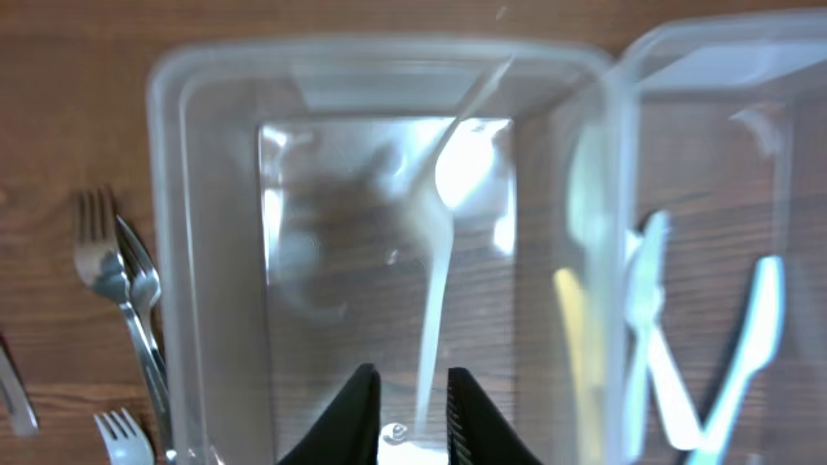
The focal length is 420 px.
Query: If only the metal fork at (x=98, y=258) can be moved, which way, left or right, should it go in the camera image to line up with the gripper?
Result: right
Query: If you listed the objects in the order a Hebrew reader scans a line, which comes last, the metal fork at (x=98, y=258) or the pale plastic utensil at (x=756, y=349)?
Result: the metal fork
Query: If a loop walks image rows from top to bottom, which of the metal fork at (x=98, y=258) or the pale plastic utensil at (x=756, y=349) does it hit first?
Result: the metal fork
Query: Suppose a hand presses on the camera-view right side of the pale plastic utensil at (x=756, y=349) and shoves it sideways; will the pale plastic utensil at (x=756, y=349) go away from the gripper or toward the gripper?
Result: toward the gripper
